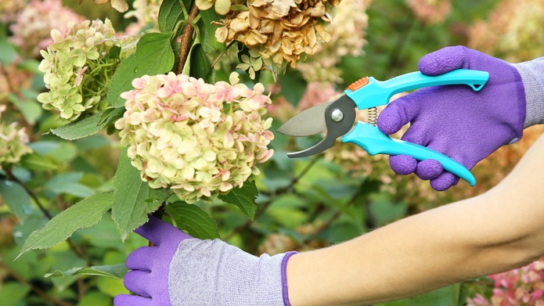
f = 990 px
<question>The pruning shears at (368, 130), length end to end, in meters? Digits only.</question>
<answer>0.219</answer>
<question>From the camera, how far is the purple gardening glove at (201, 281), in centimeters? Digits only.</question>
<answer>97.6</answer>
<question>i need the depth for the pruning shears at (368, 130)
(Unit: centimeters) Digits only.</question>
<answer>102.4</answer>
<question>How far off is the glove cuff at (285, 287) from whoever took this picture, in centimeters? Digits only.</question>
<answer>94.1</answer>
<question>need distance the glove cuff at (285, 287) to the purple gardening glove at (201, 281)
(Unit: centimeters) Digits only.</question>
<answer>8.8</answer>
